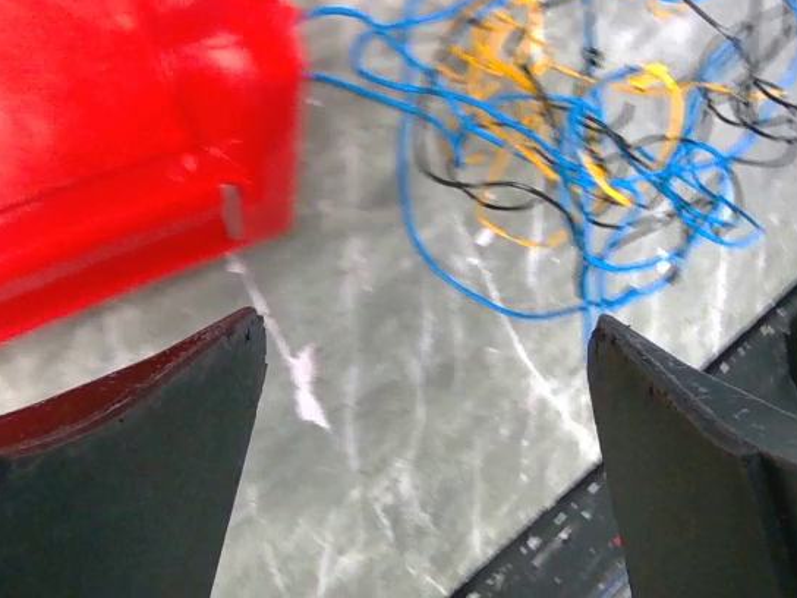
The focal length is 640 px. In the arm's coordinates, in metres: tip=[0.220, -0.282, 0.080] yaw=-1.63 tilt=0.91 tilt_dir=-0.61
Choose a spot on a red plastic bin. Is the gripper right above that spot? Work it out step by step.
Red plastic bin: pixel (68, 69)
Going straight down, the gripper lands at: (315, 277)
Error right in the image ~ -0.066 m
Error up in the image ~ 0.060 m
Image right, in the arm's axes = (cos(yaw), sin(yaw)) = (cos(-1.63), sin(-1.63)) = (-0.059, -0.998)
Image up, in the arm's axes = (-sin(yaw), cos(yaw)) = (0.998, -0.059)
Move = error right * image right + error up * image up = -0.066 * (-0.059, -0.998) + 0.060 * (0.998, -0.059) = (0.064, 0.062) m
New position = tip + move = (0.220, -0.282) + (0.064, 0.062) = (0.284, -0.220) m
Distance to move = sqrt(0.064**2 + 0.062**2) = 0.089 m
Lined up (within 0.02 m)? 0.089 >= 0.02, so no
